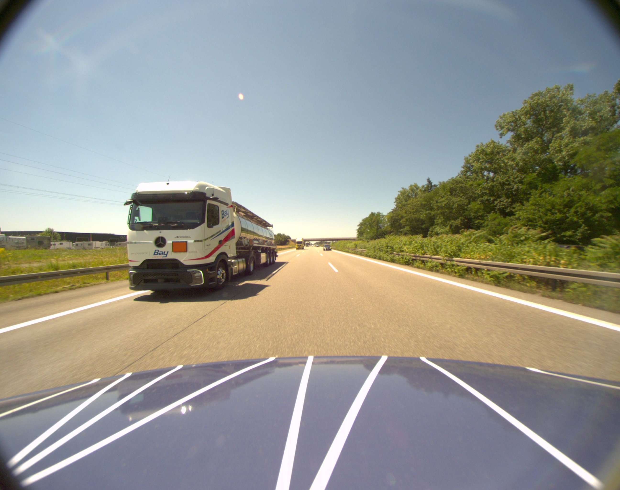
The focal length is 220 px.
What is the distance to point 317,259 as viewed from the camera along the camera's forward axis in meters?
22.1

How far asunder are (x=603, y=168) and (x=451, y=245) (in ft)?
115

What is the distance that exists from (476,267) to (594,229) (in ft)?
107

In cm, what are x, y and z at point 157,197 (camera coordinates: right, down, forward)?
(-478, -153, 675)

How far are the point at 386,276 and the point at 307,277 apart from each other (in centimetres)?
387

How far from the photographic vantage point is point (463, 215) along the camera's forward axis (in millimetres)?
44426

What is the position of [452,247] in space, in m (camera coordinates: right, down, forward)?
(6.80, 0.01, 10.49)

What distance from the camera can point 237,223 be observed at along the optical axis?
10.3 meters

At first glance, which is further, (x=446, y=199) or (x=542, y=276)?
(x=446, y=199)

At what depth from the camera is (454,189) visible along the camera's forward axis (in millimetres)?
46535

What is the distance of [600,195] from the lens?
90.6 ft

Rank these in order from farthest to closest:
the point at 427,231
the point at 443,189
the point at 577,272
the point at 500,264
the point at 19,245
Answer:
1. the point at 427,231
2. the point at 443,189
3. the point at 19,245
4. the point at 500,264
5. the point at 577,272

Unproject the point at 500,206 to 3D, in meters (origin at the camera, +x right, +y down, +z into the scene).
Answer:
(32.49, -7.03, 37.29)

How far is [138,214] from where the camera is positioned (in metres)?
6.95

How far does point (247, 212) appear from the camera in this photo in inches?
481

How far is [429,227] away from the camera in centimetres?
5971

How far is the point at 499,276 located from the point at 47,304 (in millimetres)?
14468

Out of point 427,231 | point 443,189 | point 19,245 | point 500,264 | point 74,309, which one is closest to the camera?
point 74,309

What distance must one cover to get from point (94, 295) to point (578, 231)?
47.9m

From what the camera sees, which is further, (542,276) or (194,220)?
(194,220)

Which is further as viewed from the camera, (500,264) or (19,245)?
(19,245)

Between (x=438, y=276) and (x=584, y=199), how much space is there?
34.0m

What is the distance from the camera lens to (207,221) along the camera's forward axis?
6898 millimetres
